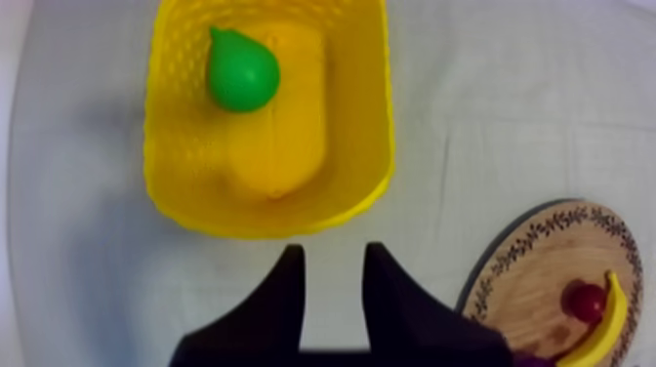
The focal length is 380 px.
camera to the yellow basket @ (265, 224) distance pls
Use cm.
27.9 cm from the camera.

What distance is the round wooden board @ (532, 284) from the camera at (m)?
Estimated at 0.392 m.

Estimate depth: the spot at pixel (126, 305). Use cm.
The depth is 36.0 cm.

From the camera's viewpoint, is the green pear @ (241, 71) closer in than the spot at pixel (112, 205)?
Yes.

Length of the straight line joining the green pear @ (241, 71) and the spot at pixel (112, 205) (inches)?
I get 8.0 in.

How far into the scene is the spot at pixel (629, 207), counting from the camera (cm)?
40.2 cm.

